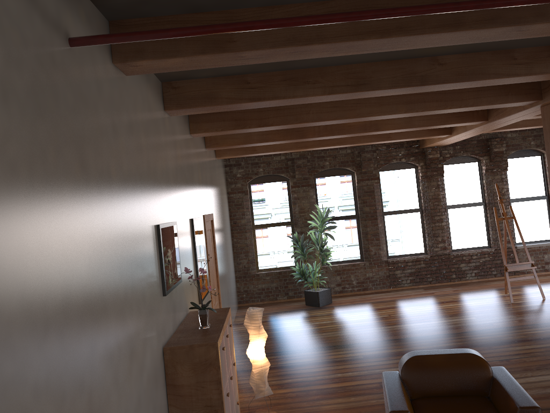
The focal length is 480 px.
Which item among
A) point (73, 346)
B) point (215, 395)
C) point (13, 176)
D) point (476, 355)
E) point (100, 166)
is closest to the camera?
point (13, 176)

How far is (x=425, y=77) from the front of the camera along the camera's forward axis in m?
4.43

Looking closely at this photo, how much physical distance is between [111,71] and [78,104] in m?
0.65

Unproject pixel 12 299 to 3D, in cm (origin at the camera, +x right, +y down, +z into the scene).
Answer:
(-86, 38, 156)

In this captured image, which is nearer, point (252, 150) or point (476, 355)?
point (476, 355)

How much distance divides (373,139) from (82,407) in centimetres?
752

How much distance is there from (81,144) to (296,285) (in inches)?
345

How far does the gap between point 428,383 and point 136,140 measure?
122 inches

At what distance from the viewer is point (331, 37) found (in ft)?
9.66

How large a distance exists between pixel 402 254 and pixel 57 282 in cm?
976

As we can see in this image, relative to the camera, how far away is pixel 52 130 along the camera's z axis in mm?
1989

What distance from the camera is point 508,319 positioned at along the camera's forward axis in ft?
24.6

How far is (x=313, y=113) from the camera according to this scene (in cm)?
588

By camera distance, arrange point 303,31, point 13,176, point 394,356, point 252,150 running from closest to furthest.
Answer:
1. point 13,176
2. point 303,31
3. point 394,356
4. point 252,150

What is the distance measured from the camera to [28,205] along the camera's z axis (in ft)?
5.66

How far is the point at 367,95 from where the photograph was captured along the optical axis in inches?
181

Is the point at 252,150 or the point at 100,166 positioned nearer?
the point at 100,166

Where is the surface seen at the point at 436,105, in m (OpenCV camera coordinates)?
(2.01, -0.98, 5.91)

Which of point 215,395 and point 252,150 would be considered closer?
point 215,395

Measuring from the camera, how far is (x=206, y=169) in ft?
23.6

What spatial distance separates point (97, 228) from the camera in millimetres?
2397

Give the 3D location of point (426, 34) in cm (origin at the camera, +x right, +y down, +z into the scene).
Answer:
(95, -93, 297)

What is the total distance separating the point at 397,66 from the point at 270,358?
14.4ft
